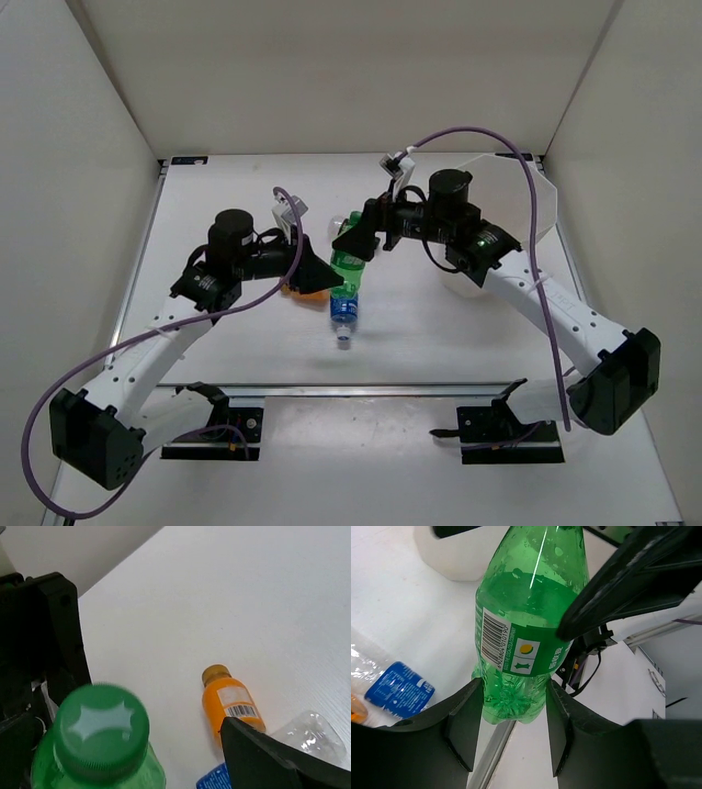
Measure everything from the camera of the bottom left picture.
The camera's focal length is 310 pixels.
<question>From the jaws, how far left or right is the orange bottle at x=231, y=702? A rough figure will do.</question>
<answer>Right by 5 in</answer>
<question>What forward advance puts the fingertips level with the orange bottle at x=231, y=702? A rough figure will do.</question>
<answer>6 in</answer>
